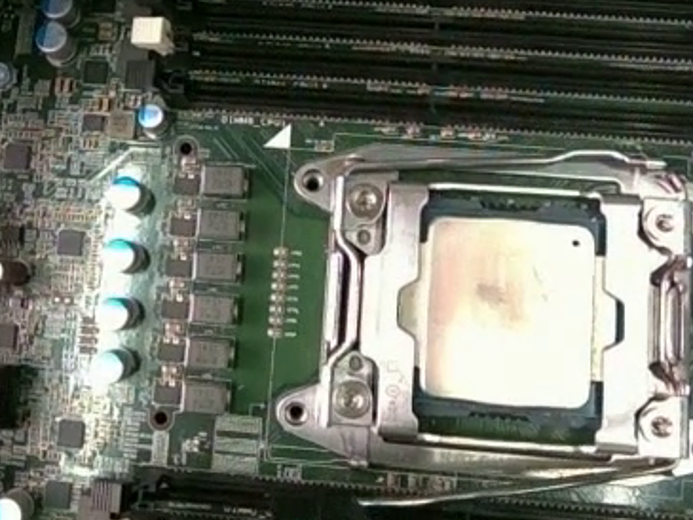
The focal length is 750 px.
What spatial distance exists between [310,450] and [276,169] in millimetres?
68

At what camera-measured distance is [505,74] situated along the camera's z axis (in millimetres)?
186

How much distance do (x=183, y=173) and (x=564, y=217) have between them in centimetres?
9.2

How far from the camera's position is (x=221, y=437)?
0.591 feet

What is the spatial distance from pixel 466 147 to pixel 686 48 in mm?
58

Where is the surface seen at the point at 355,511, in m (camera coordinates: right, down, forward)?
(0.001, 0.050, 0.156)

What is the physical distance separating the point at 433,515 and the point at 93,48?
14.1 cm

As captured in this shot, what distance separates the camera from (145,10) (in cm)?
18.2

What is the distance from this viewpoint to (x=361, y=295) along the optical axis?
0.178 meters

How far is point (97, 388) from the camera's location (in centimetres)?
17.9

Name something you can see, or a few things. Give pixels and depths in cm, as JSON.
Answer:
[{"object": "cpu cover", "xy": [365, 315], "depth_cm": 17.8}]

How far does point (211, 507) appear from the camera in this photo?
0.176 metres

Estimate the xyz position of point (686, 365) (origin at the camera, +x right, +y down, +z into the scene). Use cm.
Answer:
(7.7, 2.4, 18.1)

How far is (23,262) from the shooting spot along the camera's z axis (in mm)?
179

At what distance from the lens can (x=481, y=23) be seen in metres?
0.185
